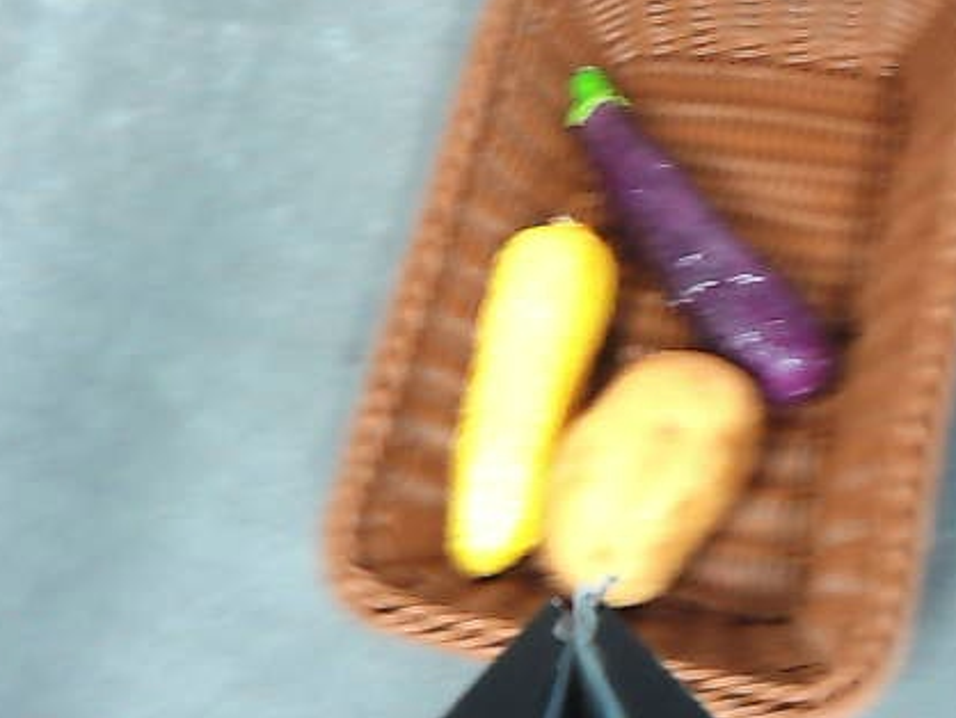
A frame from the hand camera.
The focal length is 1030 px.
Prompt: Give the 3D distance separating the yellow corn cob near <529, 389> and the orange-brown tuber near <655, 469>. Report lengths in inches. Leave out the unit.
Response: 2.4

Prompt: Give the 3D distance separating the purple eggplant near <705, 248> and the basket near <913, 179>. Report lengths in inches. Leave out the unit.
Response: 3.4

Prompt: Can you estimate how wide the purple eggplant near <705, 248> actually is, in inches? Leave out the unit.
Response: 1.2

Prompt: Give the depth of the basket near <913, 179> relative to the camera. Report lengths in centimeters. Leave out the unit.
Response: 38.4

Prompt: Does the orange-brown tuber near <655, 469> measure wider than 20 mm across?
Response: yep

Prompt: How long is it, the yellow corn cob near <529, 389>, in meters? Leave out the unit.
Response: 0.133

